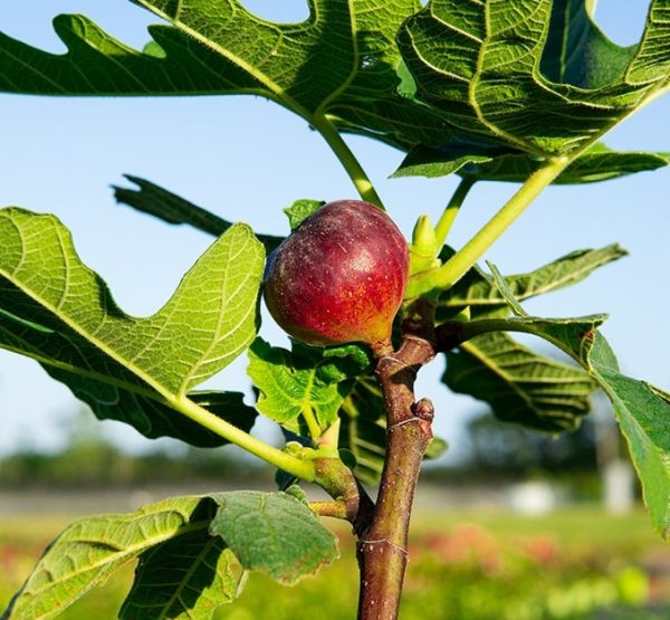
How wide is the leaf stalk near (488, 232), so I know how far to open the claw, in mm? 6 millimetres
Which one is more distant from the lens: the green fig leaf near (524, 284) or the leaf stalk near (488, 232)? the green fig leaf
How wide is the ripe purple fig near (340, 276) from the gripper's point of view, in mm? 43 millimetres
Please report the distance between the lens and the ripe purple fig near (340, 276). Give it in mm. 420 millimetres
